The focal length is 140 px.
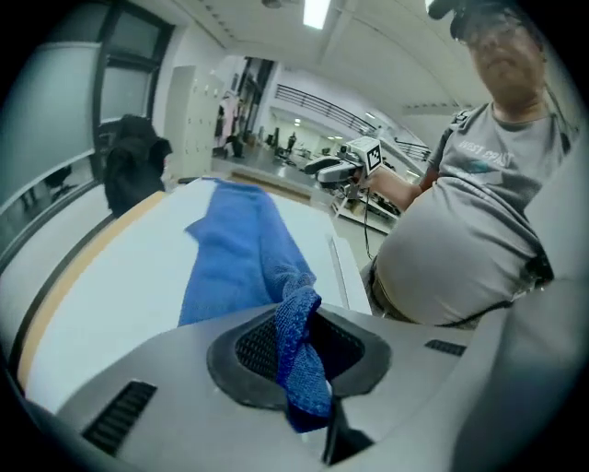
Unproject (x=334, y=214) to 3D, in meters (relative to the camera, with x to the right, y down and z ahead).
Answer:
(0.867, -0.501, 3.014)

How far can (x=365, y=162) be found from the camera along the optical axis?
0.284m

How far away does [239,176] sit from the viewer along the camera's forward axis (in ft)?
8.728

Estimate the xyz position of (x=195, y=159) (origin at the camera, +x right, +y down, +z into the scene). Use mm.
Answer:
(-1669, -1283, 1848)

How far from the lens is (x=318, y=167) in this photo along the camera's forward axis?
1.101ft

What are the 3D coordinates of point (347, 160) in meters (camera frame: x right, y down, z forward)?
(0.127, -0.186, 0.304)

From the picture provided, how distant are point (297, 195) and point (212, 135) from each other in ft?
6.822

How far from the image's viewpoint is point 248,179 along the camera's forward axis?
267.2 centimetres

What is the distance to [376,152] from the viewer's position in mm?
282

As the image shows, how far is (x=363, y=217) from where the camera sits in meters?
3.055

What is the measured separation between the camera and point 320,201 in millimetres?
3297

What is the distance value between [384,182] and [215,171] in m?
3.397

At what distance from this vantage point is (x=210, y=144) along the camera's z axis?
2074 millimetres

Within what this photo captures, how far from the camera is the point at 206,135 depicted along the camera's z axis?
1841mm
